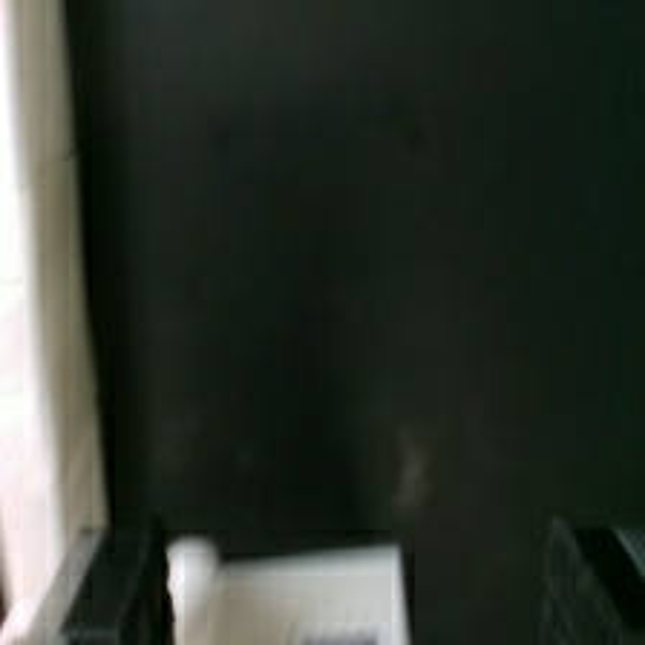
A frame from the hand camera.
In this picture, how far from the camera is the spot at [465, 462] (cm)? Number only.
19.0
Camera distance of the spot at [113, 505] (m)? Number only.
0.187
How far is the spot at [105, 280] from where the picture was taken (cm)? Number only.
16.7
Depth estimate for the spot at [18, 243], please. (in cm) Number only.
13.4
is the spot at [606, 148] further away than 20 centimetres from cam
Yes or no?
no
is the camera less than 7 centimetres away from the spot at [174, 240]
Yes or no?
no
